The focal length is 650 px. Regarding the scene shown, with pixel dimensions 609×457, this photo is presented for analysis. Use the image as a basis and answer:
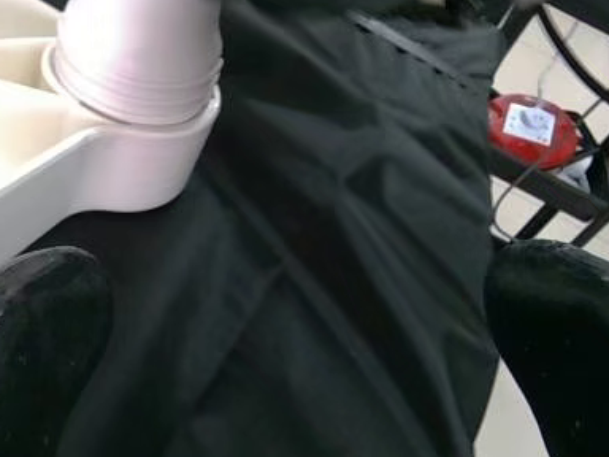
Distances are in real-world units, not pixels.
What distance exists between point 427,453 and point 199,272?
8.0 cm

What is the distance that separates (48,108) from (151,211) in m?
0.04

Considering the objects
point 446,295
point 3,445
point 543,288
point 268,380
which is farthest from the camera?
point 446,295

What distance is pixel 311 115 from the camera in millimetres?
272

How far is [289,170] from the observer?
0.24 metres

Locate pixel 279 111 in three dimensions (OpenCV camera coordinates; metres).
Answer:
(-0.010, -0.047, 0.264)

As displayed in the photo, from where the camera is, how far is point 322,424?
168mm

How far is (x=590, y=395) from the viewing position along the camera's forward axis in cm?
7.8

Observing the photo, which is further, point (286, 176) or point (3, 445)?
point (286, 176)

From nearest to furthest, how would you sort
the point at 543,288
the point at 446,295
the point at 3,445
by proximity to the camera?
the point at 3,445 → the point at 543,288 → the point at 446,295

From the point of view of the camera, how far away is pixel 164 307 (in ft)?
0.56

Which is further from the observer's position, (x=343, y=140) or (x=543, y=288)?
(x=343, y=140)

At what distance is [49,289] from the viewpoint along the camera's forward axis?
7.7 cm

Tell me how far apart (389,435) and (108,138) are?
0.367 ft

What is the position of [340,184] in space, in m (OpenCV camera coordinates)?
(0.013, -0.016, 0.242)

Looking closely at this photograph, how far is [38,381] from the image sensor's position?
0.07m

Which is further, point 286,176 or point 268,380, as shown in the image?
point 286,176

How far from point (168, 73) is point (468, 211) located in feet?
0.47

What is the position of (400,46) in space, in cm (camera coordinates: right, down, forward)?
(5.3, -10.1, 36.9)

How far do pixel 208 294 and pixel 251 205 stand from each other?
4.4cm

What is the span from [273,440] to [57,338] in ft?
0.31

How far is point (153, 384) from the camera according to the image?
0.15 metres

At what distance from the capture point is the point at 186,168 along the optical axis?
0.20 meters
